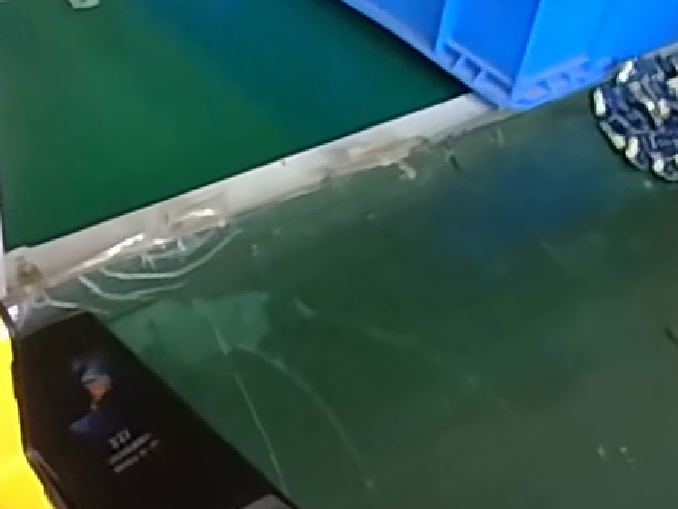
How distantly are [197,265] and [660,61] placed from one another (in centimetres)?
43.0

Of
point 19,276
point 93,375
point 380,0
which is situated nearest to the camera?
point 93,375

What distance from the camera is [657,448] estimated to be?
0.467 m

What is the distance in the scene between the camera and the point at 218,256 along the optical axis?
0.509 metres

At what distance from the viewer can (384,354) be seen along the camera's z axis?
488mm

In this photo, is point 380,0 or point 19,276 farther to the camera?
point 380,0

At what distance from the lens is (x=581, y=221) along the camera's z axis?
596mm

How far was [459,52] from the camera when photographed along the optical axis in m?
0.682

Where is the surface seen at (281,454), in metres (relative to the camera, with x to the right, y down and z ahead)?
(-0.028, 0.093, 0.429)

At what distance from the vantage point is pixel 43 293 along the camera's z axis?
0.464 meters

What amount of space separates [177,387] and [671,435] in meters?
0.245

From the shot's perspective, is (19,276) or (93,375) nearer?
(93,375)

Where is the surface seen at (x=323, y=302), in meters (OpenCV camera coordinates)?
(-0.009, 0.026, 0.505)

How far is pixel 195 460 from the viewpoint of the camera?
16.18 inches

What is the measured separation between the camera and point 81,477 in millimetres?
395

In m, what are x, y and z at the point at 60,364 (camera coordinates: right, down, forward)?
(-0.134, 0.053, 0.431)

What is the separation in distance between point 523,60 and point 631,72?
0.118 meters

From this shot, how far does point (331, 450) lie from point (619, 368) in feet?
0.553

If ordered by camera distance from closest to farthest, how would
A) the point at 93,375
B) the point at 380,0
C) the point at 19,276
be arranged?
the point at 93,375
the point at 19,276
the point at 380,0

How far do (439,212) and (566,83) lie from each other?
176 millimetres

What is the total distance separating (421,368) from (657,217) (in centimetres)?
22.3

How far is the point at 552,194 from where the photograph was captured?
0.620 metres
